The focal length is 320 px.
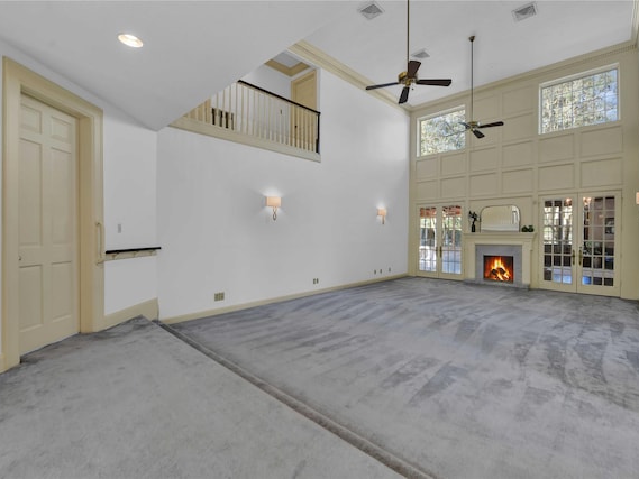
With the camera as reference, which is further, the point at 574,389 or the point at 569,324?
the point at 569,324

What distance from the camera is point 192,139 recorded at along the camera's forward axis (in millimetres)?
4692

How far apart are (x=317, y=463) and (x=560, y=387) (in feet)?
6.91

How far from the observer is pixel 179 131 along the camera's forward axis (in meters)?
4.56

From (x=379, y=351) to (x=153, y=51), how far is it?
3.24 meters

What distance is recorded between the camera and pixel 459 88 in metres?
7.93

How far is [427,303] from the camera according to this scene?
5.45 meters

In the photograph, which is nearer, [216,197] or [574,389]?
[574,389]

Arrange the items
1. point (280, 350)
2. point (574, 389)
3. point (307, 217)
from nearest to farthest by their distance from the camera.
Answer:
point (574, 389) < point (280, 350) < point (307, 217)

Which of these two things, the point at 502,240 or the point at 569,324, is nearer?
the point at 569,324

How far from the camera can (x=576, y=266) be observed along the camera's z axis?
6574 mm

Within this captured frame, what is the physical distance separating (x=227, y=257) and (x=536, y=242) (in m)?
6.75

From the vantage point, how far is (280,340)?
3632mm

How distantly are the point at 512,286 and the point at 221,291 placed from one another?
6.33m

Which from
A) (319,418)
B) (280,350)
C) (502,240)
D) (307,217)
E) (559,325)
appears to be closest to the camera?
(319,418)

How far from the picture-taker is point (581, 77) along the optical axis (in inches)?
264

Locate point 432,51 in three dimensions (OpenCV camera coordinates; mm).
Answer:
(2295, -3797, 6344)

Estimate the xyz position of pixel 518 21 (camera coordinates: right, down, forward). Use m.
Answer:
(3.49, -3.81, 5.45)

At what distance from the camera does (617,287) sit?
6107mm

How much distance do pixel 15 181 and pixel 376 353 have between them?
3.44 metres

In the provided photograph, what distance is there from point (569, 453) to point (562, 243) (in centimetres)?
658

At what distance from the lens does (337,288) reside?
6872 millimetres

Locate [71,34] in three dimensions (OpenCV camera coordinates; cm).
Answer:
(-174, -144, 231)
